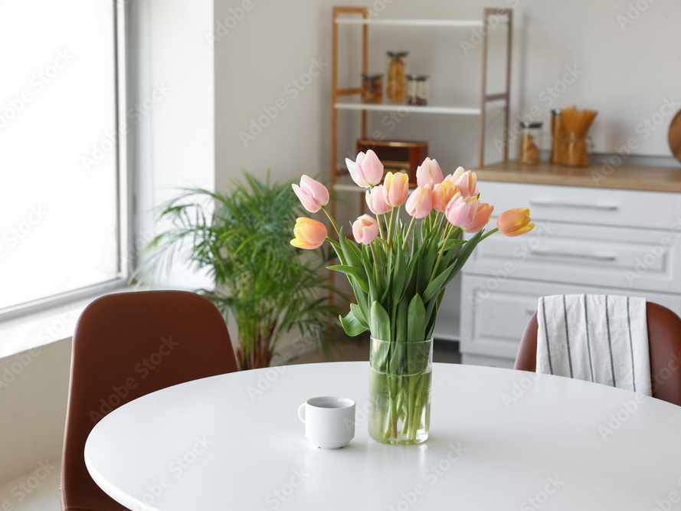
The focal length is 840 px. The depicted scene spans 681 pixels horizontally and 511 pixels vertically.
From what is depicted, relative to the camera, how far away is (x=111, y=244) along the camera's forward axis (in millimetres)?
3111

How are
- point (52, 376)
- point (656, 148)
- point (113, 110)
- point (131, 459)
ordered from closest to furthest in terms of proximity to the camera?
1. point (131, 459)
2. point (52, 376)
3. point (113, 110)
4. point (656, 148)

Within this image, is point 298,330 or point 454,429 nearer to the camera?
point 454,429

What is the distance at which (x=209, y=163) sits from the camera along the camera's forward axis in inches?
124

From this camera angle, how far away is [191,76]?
3119mm

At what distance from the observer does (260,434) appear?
1353 millimetres

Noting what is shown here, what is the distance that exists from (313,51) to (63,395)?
191cm

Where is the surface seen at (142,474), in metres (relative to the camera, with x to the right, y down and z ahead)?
(-0.29, 0.32, 1.21)

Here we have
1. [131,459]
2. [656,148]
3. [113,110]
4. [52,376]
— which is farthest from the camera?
[656,148]

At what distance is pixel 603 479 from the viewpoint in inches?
47.8

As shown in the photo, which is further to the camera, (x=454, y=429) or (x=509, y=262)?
(x=509, y=262)

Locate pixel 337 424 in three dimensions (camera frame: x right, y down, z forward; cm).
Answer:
(0, 26, 128)

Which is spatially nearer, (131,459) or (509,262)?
(131,459)

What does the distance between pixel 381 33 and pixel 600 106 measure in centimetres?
110

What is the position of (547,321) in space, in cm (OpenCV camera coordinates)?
(47, 15, 192)

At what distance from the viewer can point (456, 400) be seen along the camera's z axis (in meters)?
1.53

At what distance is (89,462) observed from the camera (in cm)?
125

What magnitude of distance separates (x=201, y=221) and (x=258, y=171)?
15.5 inches

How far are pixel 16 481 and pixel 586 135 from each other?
267 centimetres

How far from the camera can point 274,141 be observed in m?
3.53

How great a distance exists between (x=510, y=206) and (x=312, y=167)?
0.97 metres

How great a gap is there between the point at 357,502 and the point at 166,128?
2300 mm

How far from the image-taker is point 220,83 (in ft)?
10.3
